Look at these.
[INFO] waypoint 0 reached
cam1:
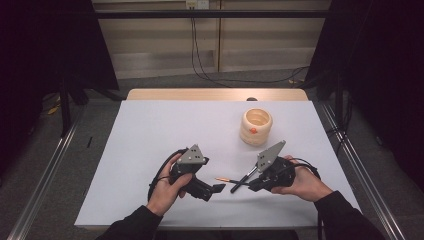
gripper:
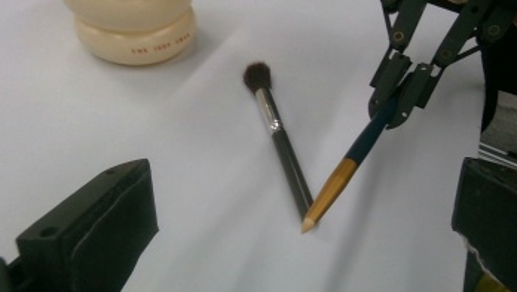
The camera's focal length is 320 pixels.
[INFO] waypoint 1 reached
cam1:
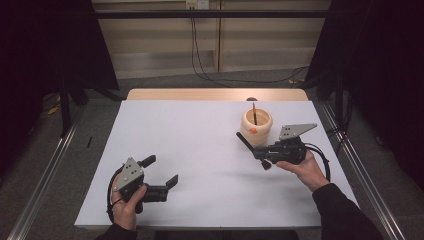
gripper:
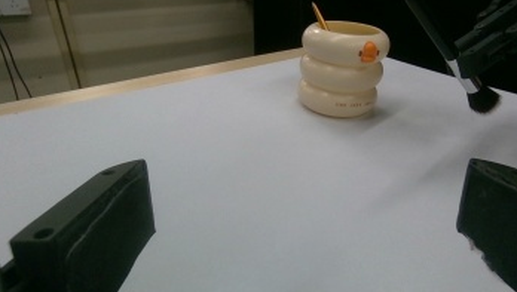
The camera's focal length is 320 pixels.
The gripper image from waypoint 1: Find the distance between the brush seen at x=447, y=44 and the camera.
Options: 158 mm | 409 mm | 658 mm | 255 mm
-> 255 mm
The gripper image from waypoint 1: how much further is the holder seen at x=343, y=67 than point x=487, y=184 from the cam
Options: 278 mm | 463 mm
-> 278 mm
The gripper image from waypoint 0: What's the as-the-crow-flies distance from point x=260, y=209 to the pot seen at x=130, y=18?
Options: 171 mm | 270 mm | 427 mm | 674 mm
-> 171 mm
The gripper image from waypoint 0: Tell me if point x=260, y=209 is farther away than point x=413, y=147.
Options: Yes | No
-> No
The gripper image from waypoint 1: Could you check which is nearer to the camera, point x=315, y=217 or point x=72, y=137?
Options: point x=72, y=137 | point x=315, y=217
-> point x=315, y=217
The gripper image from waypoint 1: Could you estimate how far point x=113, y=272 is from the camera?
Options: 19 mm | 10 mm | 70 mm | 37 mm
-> 70 mm
